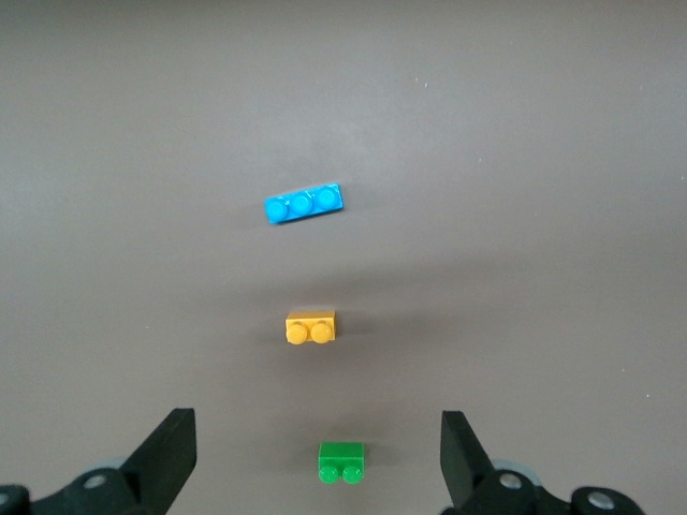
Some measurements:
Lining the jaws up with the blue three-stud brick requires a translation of 1.7 inches to the left and 4.1 inches up.
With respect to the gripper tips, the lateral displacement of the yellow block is 1.5 inches to the left.
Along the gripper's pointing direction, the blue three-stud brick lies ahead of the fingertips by 13.9 inches.
